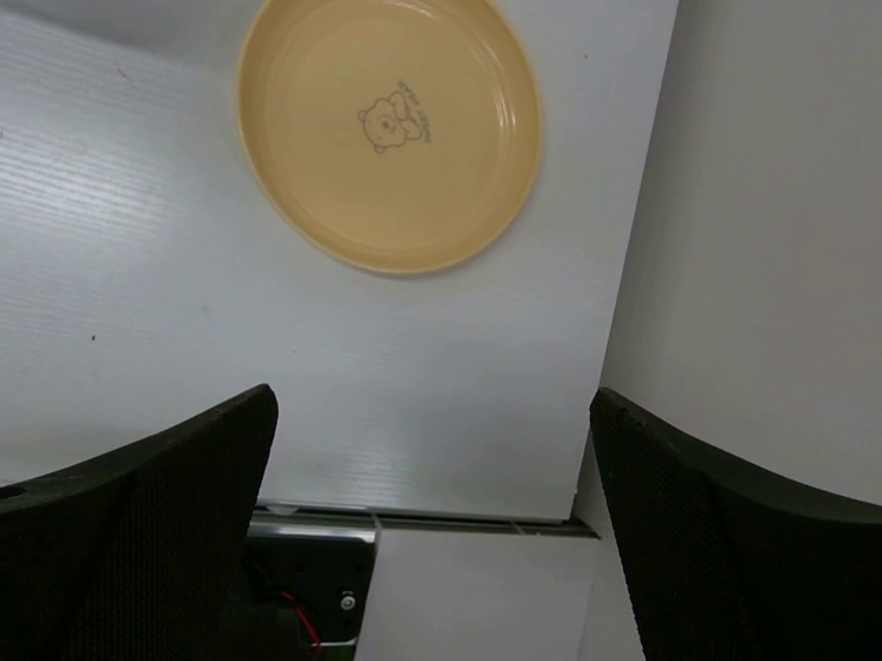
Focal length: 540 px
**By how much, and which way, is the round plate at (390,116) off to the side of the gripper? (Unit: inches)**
1.5 in to the left.

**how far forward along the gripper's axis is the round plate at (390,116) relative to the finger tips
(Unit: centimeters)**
25.7 cm.

